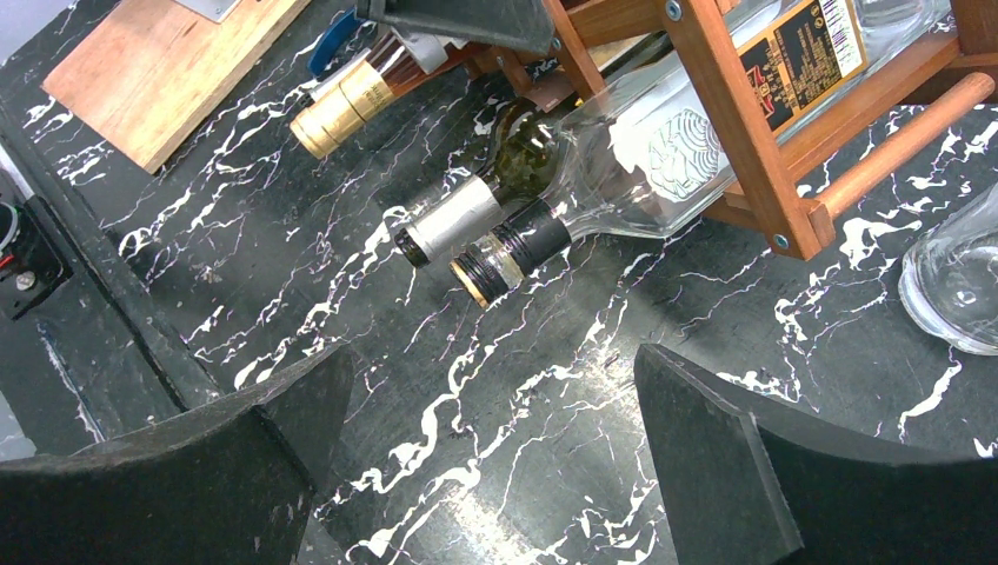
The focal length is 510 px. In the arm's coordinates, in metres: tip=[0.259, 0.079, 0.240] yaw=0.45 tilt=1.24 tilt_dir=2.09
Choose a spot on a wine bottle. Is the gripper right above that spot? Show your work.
Wine bottle: pixel (383, 77)
Spot straight below the gripper: (554, 428)
Offset right in the picture: about -0.083 m
Offset up in the picture: about 0.192 m
Picture right, in the arm's axes = (cos(yaw), sin(yaw)) = (cos(0.45), sin(0.45)) = (0.900, 0.435)
Picture up, in the arm's axes = (-sin(yaw), cos(yaw)) = (-0.435, 0.900)
Move = offset right * picture right + offset up * picture up = -0.083 * (0.900, 0.435) + 0.192 * (-0.435, 0.900) = (-0.158, 0.137) m
Goal = tip + move = (0.259, 0.079) + (-0.158, 0.137) = (0.101, 0.216) m
Length of the move = sqrt((-0.158)^2 + 0.137^2) = 0.209 m
Lined up (within 0.02 m)? 0.209 >= 0.02, so no
